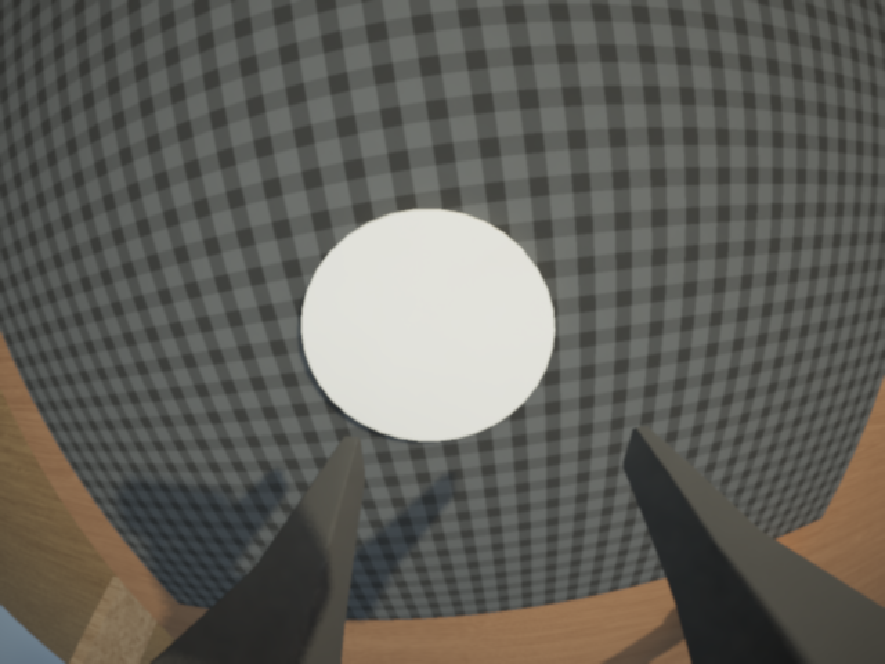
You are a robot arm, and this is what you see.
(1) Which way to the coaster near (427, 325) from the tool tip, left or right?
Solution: Should be left.
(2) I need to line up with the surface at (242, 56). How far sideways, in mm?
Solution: 76 millimetres left, roughly.
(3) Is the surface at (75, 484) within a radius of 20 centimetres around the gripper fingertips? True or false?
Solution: False
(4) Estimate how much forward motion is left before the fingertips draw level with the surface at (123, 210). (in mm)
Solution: The surface at (123, 210) is 54 millimetres ahead.
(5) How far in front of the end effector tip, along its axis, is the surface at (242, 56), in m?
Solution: About 0.054 metres along the axis.
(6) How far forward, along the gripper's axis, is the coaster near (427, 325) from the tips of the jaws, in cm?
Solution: 4.9 centimetres forward.
